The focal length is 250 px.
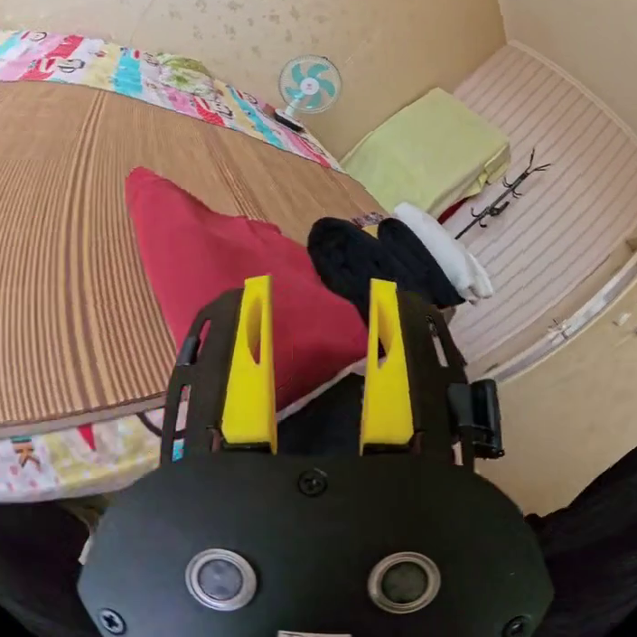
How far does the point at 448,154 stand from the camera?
6.948 feet

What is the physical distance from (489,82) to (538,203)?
173.8 centimetres

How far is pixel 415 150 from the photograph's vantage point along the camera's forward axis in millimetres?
2254

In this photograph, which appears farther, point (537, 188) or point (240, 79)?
point (537, 188)

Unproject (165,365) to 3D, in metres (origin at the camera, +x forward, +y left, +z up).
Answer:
(0.303, 0.202, -0.067)

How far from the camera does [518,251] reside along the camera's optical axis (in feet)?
7.610

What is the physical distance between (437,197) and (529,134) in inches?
63.26

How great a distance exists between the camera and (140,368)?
0.907ft

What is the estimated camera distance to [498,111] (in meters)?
1.950

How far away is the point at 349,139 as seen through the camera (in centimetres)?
238.3

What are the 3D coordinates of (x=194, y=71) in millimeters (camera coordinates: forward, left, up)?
(947, 775, 1446)

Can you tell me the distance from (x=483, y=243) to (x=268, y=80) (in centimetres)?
283.7

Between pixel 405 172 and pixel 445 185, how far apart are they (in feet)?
1.536

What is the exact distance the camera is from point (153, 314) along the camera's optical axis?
32.6 centimetres

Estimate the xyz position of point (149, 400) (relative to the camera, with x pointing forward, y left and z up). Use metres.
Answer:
(0.270, 0.208, -0.108)

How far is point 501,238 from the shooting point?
2.410 m

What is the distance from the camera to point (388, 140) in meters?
2.348

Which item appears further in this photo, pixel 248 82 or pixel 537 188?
pixel 537 188

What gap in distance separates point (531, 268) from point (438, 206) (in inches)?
52.75

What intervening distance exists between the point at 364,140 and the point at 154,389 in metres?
3.163
